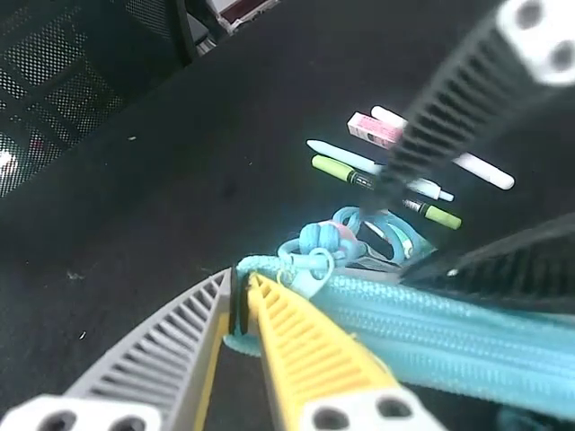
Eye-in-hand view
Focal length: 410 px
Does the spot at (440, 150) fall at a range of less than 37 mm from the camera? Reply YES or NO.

NO.

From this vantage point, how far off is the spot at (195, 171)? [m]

Around 0.375 m.

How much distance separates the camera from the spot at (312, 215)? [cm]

Around 32.2 cm.

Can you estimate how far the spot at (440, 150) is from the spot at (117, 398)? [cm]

Around 8.5 cm.

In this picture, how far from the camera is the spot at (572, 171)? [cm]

Around 27.4 cm.

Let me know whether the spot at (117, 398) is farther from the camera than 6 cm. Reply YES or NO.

YES.

